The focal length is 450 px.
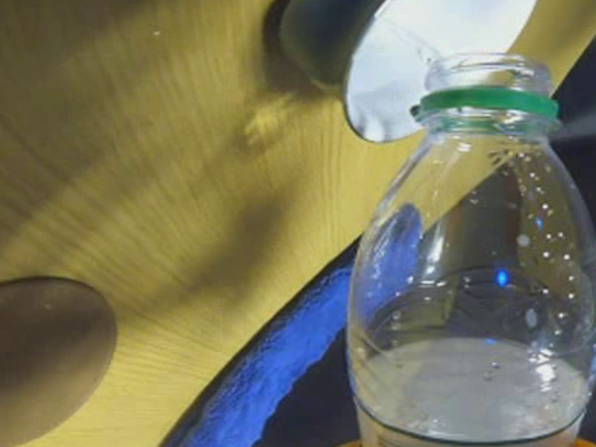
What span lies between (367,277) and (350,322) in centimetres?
1.5

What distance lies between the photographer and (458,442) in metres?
0.082

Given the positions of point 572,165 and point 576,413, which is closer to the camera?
point 576,413

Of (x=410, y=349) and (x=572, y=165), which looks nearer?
(x=410, y=349)

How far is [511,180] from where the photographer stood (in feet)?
0.281

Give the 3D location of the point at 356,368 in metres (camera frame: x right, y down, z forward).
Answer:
(0.014, 0.042, 0.105)

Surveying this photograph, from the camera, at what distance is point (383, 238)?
0.100 m

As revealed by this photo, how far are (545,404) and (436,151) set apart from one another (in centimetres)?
7.3

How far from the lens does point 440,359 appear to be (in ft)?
0.280

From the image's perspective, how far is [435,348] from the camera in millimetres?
86

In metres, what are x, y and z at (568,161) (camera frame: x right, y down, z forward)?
(0.360, -0.111, 0.507)

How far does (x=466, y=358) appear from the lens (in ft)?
0.271

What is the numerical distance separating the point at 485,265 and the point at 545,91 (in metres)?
0.053

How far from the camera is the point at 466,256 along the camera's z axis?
0.085m

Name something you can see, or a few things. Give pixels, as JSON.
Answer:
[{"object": "water bottle", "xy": [475, 330]}]

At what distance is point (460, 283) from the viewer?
0.277 ft

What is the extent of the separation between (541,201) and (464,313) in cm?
3.3
